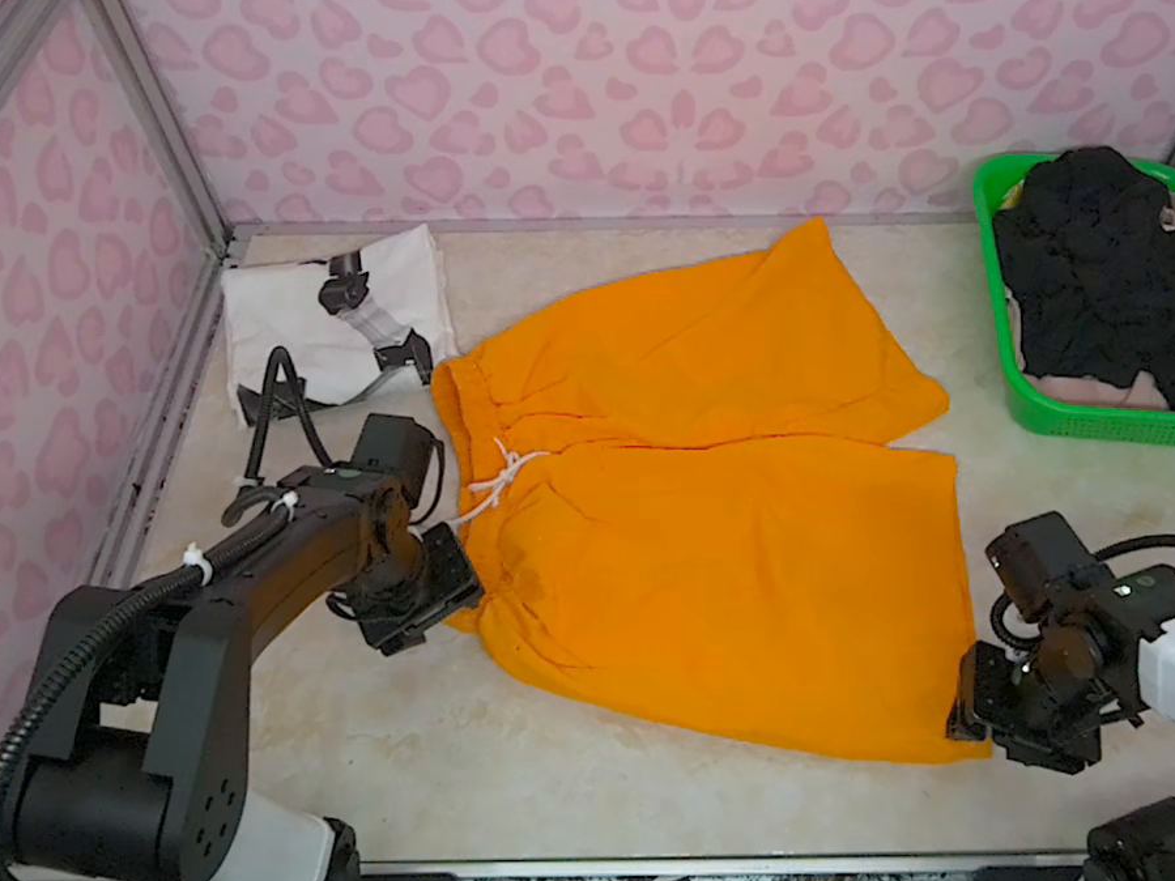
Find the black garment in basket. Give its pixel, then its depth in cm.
(1107, 292), 102.0 cm
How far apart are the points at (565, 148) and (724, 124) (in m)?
0.194
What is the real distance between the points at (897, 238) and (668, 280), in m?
0.298
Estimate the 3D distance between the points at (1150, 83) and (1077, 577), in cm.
68.0
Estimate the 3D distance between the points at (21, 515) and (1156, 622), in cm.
93.2
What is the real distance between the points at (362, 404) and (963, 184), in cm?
76.3
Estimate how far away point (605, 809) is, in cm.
80.8
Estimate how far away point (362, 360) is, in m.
1.065
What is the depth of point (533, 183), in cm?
122.7
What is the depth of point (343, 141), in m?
1.172
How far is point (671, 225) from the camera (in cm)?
124.6
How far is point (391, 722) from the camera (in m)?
0.852
